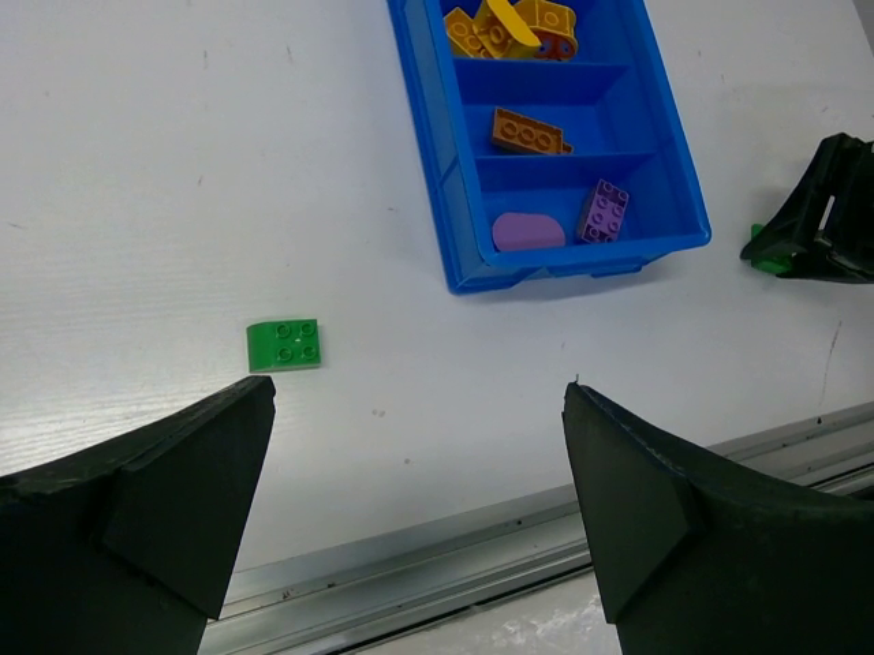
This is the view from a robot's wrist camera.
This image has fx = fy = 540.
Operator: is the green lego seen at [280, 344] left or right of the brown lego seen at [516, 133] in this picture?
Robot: left
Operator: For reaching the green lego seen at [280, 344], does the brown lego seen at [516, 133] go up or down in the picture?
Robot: down
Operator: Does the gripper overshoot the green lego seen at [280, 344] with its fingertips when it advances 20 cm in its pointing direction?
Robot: Yes.
